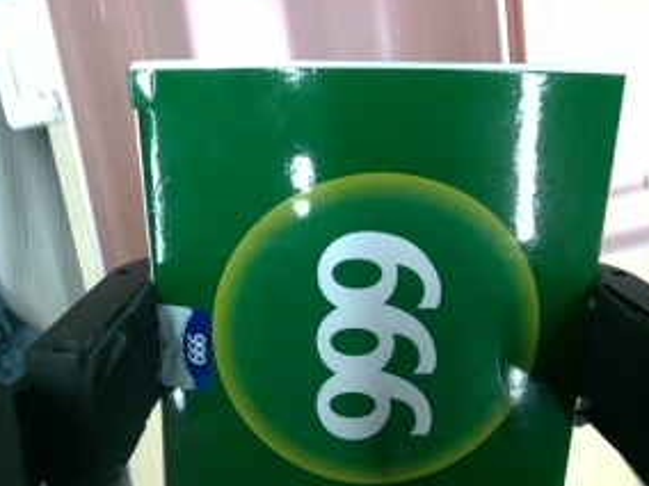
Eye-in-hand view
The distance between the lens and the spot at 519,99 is 7 centimetres.
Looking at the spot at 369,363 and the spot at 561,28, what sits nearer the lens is the spot at 369,363.
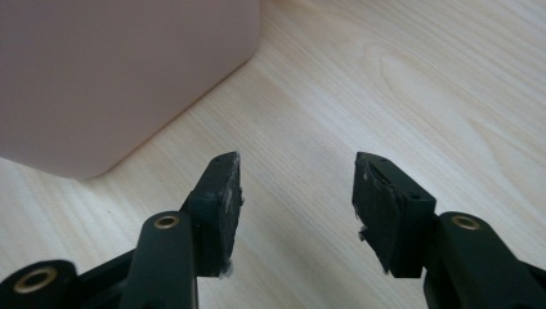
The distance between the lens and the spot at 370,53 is 19 centimetres.
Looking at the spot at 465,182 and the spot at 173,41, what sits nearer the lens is the spot at 173,41.
